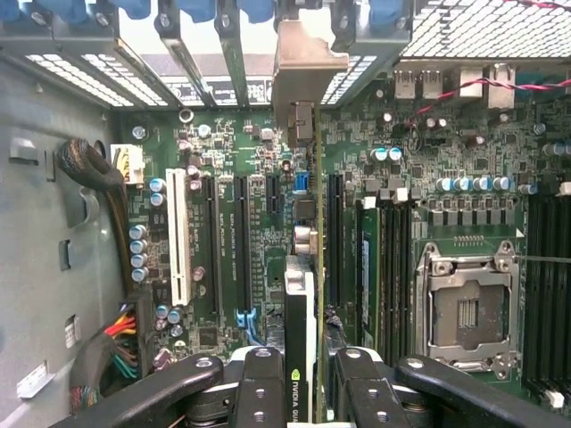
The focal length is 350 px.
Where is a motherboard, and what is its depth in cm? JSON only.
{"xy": [232, 178], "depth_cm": 23.0}
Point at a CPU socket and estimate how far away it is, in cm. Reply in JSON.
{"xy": [465, 313], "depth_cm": 24.7}
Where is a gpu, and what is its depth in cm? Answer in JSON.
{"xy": [300, 294], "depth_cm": 12.5}
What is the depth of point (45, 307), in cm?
15.4
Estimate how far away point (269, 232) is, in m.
0.23
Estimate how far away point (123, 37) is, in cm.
12.2
